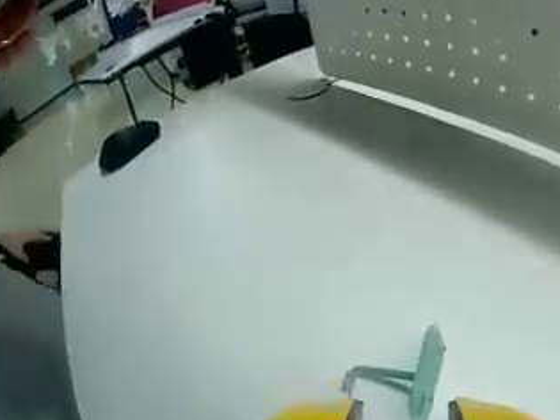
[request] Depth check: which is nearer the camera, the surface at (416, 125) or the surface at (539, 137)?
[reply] The surface at (539, 137).
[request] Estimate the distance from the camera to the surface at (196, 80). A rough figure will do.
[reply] 142 inches.
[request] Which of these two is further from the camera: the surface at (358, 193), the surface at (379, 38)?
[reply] The surface at (379, 38).
